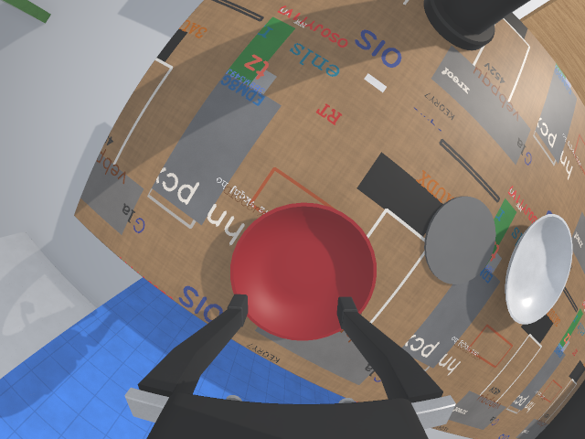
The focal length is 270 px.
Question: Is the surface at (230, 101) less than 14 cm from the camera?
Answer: No

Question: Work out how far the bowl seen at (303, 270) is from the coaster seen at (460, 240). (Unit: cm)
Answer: 17 cm

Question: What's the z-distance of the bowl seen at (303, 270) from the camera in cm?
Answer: 25 cm

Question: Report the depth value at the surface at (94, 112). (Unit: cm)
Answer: 85 cm

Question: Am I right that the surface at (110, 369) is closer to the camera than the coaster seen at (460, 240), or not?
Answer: No

